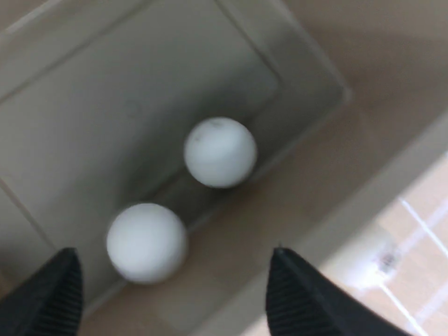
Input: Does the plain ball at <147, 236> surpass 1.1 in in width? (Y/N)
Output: Y
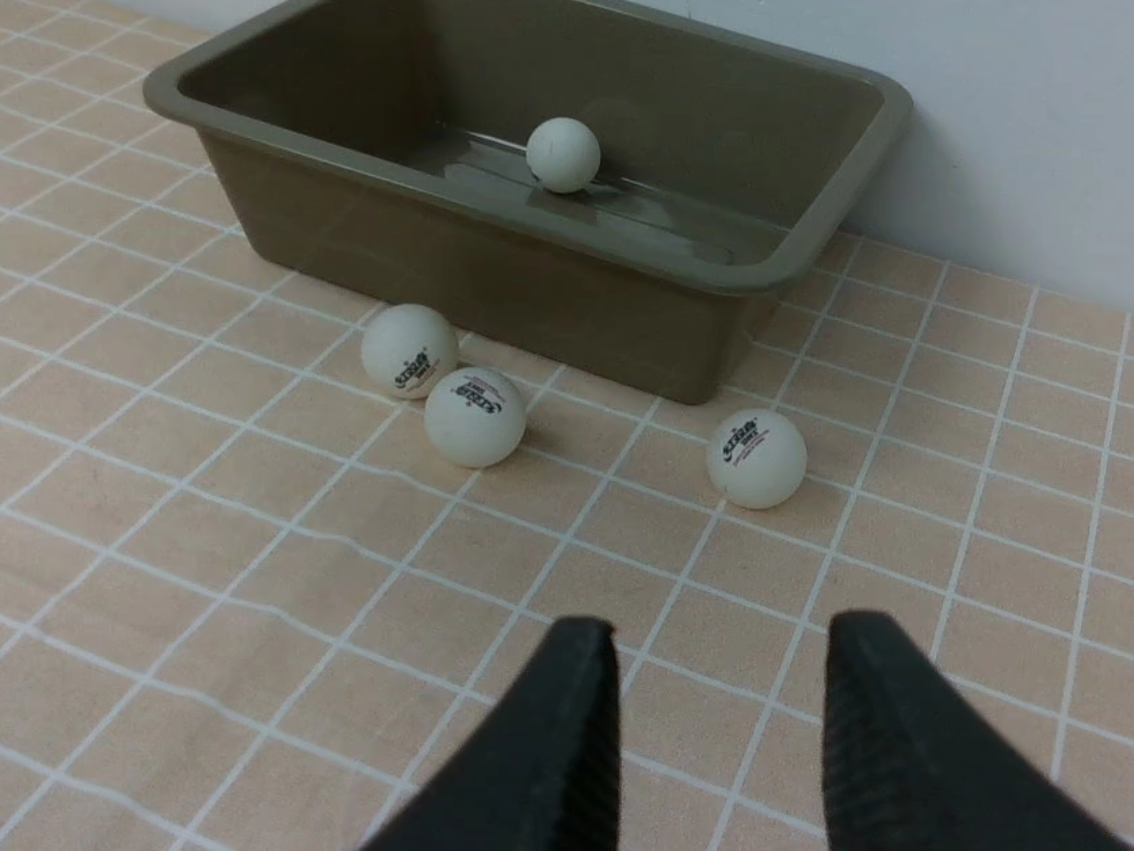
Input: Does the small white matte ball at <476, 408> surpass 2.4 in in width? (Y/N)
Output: N
